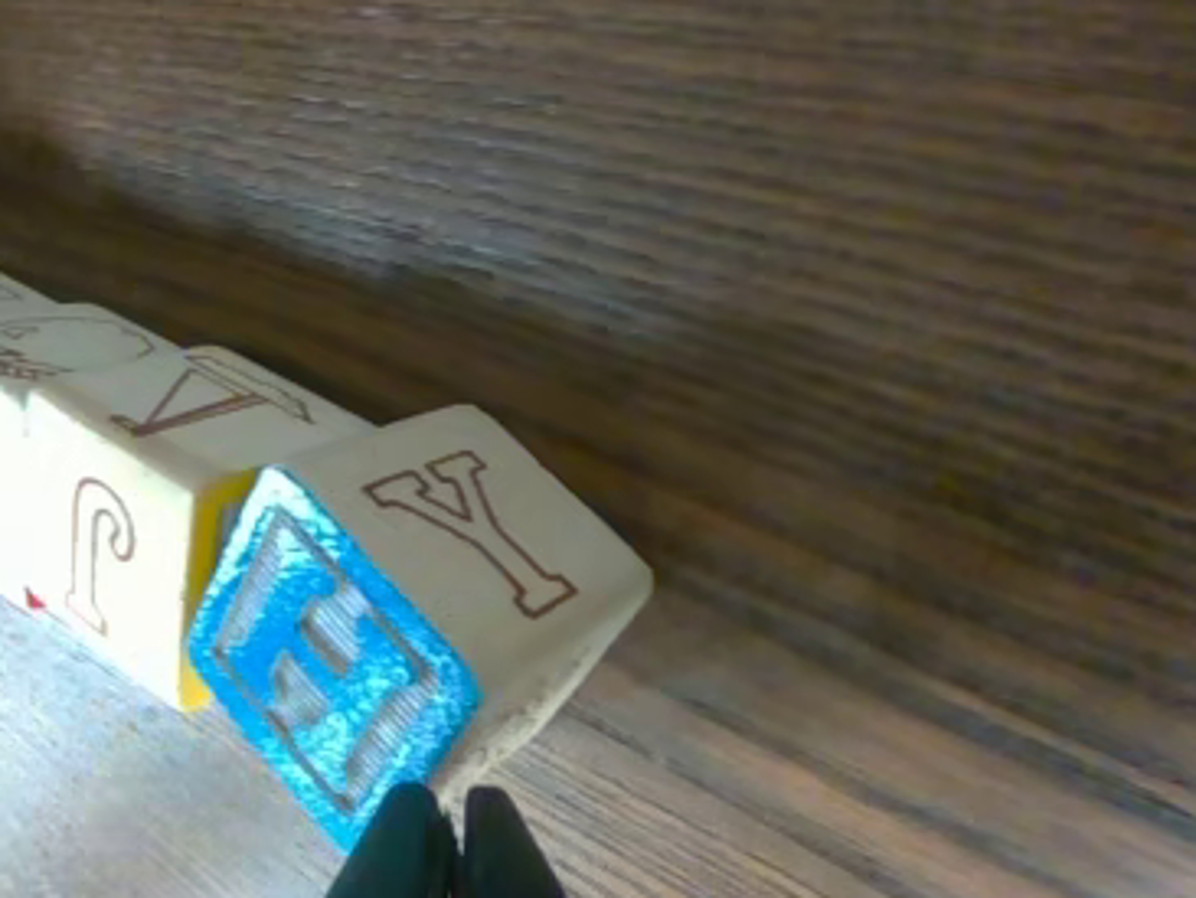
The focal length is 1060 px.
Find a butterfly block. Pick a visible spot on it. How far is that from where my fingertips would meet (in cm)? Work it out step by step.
Where the fingertips would meet: at (439, 836), depth ≈ 9.5 cm
Butterfly block: at (426, 595), depth ≈ 9.3 cm
Ahead = object depth - fingertip depth = 9.3 - 9.5 = -0.2 cm
Right of the fingertips ≈ -0.1 cm
Down from the fingertips ≈ -2.2 cm
Total distance = sqrt(ahead^2 + right^2 + down^2) = sqrt((-0.2)^2 + (-0.1)^2 + (-2.2)^2) = 2.2 cm
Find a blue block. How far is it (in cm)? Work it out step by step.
Location: (331, 667)
Edge pixels: (222, 551), (424, 778)
Size in the image = sqrt((424 - 222)^2 + (778 - 551)^2) = 304 px
Physical size ≈ 3.0 cm
Depth = focal length * physical size / size in the image = 1060 * 3.0 / 304 = 10.5 cm
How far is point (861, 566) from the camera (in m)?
0.10
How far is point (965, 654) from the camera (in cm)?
9.4
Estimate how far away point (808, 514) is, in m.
0.10
